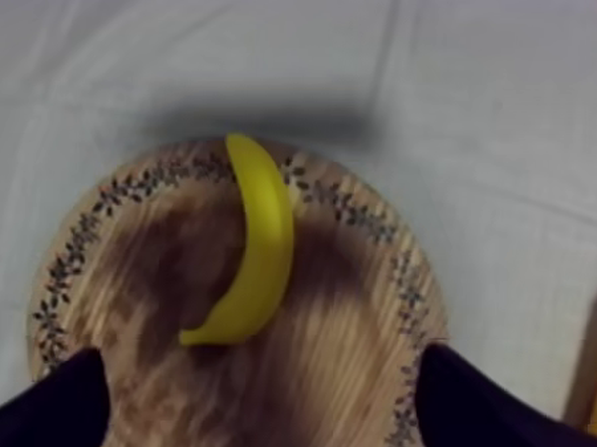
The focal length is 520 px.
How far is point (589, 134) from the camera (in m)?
0.351
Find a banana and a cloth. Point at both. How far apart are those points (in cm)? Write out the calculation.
Banana: at (242, 312), depth ≈ 32.7 cm
Cloth: at (514, 112), depth ≈ 35.4 cm
Difference across the image ≈ 24.8 cm
Depth difference = 35.4 - 32.7 = 2.7 cm
Straight-line distance = √(difference across the image² + depth difference²) = √(24.8² + 2.7²) = 24.9 cm
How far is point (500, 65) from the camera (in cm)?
35.5
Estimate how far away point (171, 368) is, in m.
0.359
